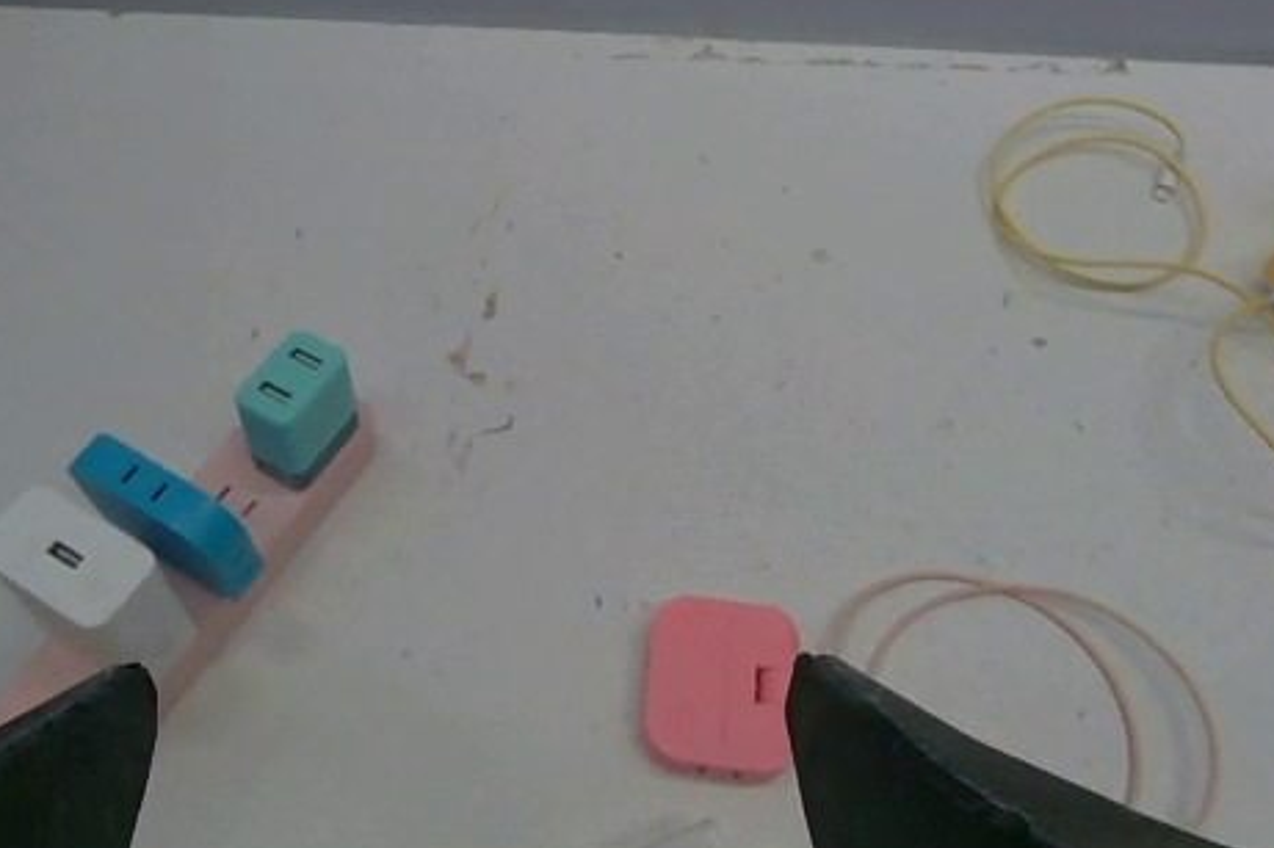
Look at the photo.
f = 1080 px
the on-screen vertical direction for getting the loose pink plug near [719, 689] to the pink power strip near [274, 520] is up
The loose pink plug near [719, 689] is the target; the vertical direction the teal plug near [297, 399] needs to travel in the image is down.
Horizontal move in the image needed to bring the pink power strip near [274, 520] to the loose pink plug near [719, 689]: right.
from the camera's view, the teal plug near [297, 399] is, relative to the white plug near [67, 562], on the right.
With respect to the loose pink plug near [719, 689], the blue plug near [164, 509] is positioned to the left in the frame.
